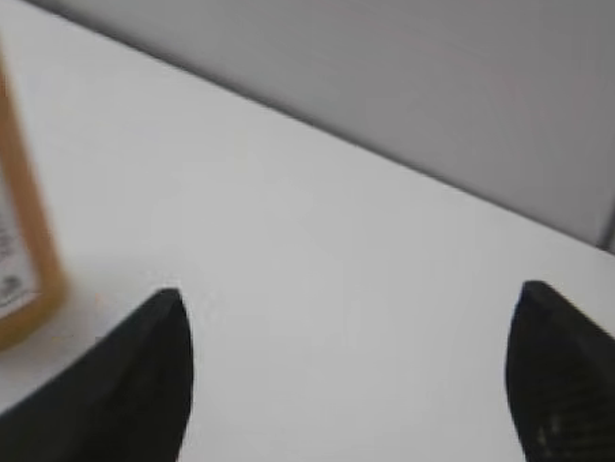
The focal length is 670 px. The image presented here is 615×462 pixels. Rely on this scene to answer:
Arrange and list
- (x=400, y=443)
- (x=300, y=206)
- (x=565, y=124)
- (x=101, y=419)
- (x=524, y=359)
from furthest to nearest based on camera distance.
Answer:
1. (x=300, y=206)
2. (x=565, y=124)
3. (x=400, y=443)
4. (x=524, y=359)
5. (x=101, y=419)

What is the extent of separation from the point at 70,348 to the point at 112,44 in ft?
0.783

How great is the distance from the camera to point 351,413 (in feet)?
0.679

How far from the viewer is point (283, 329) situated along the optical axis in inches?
9.22

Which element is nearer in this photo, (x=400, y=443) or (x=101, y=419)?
(x=101, y=419)

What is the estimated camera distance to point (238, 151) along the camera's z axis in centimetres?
31.9

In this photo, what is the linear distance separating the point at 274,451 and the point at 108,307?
86 millimetres

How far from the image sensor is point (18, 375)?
0.227m

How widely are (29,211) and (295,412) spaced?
10.7cm

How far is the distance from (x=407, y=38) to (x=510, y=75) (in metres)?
0.048

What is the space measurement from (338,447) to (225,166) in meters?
0.153

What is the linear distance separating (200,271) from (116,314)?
0.033 metres

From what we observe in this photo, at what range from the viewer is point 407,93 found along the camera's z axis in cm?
28.8

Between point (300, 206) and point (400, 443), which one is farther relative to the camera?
point (300, 206)

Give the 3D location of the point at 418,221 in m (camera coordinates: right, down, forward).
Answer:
(0.046, -0.004, 0.273)

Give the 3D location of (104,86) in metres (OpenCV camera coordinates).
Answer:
(-0.111, -0.079, 0.374)

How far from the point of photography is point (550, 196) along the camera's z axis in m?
0.266

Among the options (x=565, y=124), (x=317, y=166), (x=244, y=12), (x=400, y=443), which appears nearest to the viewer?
(x=400, y=443)

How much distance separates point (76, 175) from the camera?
1.022ft

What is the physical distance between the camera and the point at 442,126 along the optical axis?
0.284m

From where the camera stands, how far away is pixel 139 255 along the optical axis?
26.8cm

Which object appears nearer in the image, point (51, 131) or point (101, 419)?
point (101, 419)

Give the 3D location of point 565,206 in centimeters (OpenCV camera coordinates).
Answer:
(10.4, -1.0, 26.4)
